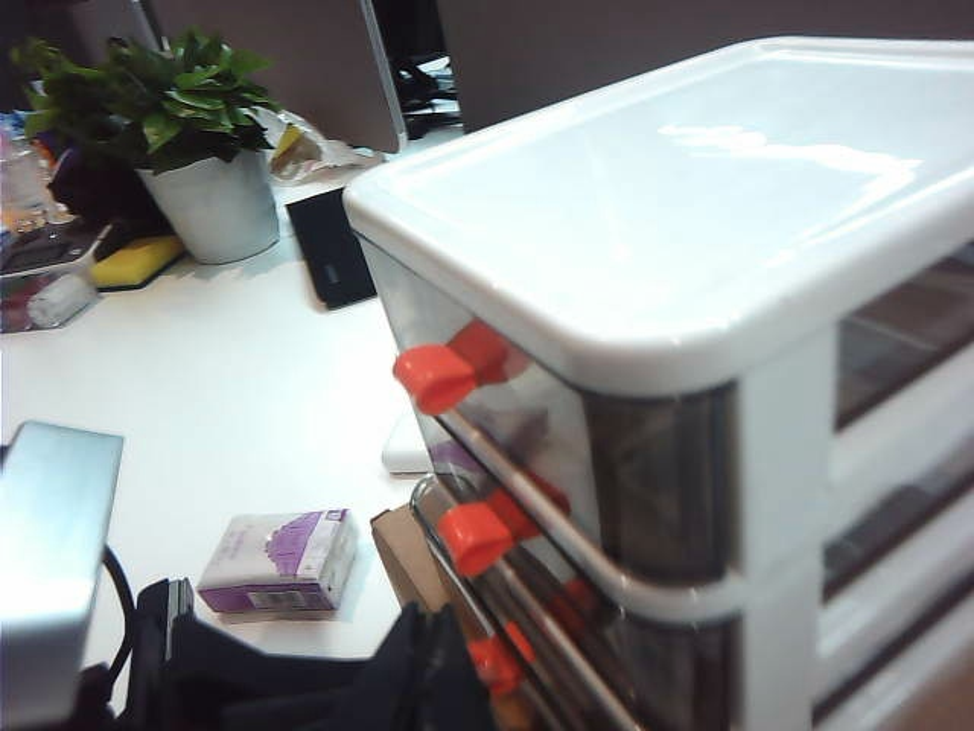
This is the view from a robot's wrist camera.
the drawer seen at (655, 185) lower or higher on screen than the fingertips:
Higher
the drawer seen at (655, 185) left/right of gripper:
Right
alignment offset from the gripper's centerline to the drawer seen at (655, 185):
Right by 4 cm and up by 4 cm
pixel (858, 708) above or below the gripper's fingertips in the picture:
Below
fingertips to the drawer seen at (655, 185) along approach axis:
8 cm
